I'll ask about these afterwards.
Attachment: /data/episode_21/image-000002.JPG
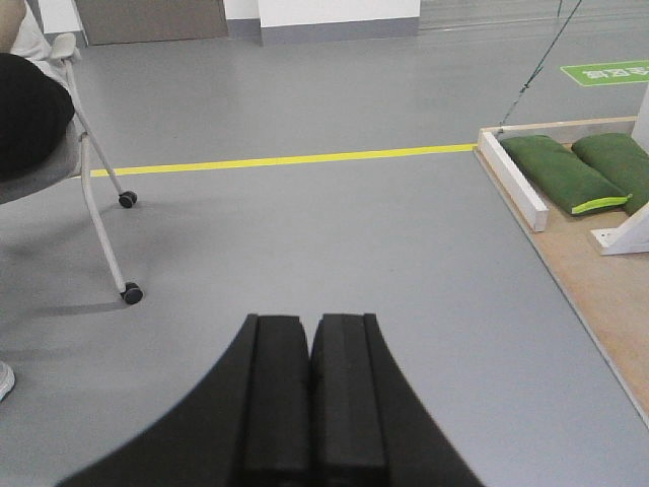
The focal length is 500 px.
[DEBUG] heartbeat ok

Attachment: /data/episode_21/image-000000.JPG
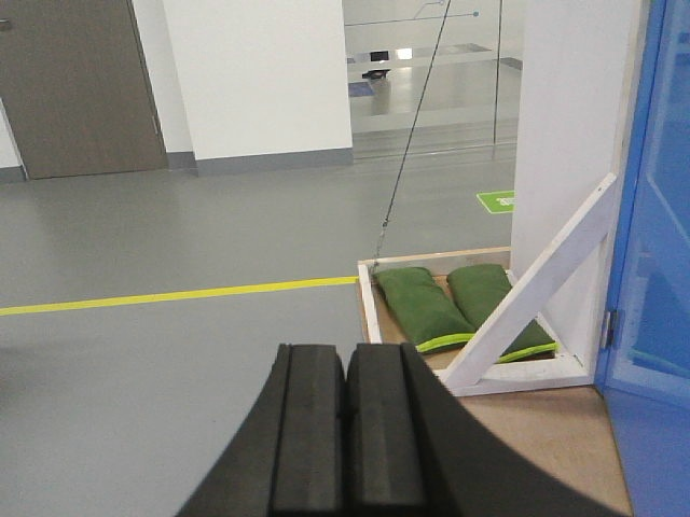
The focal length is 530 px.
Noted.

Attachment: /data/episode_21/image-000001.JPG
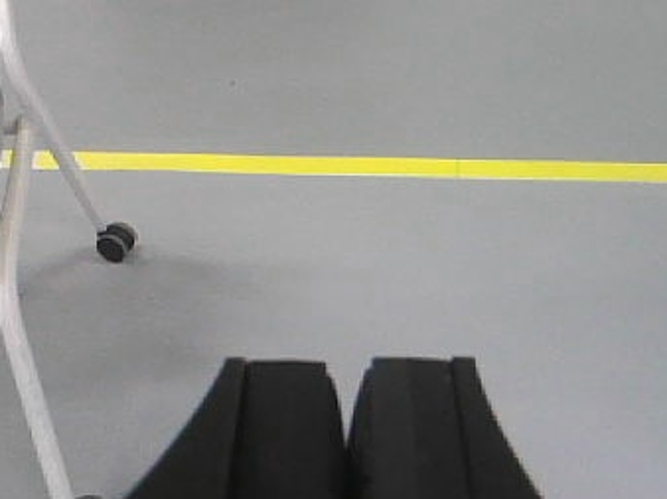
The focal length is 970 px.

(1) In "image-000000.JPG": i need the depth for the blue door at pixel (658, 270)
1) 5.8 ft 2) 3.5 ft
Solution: 2
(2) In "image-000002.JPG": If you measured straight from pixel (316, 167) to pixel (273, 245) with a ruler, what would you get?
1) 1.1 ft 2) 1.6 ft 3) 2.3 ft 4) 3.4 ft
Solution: 2
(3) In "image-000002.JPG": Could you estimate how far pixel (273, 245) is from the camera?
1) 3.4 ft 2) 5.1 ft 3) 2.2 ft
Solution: 2
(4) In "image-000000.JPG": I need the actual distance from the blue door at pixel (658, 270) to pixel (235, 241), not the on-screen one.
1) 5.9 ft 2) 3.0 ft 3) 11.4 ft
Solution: 1
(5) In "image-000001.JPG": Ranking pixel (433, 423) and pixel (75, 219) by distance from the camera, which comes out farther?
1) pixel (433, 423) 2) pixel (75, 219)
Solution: 2
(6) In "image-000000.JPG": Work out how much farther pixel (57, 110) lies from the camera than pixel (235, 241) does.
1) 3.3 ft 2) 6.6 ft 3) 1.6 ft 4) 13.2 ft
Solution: 1
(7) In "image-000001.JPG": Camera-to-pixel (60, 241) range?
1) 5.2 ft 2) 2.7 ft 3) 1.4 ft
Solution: 1
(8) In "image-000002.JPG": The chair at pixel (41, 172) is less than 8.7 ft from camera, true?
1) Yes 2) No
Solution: 1
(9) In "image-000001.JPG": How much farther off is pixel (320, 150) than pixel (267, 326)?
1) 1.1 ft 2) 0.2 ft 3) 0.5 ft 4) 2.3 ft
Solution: 1
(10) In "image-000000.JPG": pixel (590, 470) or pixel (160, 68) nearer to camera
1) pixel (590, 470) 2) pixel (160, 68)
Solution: 1
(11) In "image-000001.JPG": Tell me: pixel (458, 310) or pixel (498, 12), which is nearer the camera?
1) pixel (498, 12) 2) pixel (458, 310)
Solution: 2
